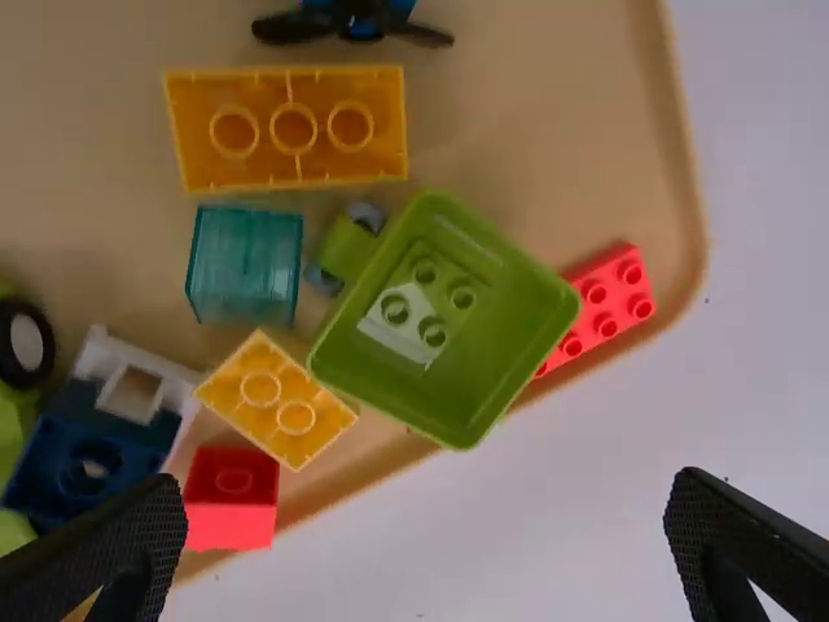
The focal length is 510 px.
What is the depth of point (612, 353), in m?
0.21
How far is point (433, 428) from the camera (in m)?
0.17
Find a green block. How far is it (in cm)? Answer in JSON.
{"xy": [450, 318], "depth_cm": 16.0}
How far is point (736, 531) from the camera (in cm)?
7.5
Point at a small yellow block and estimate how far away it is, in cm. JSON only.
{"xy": [261, 389], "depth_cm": 17.2}
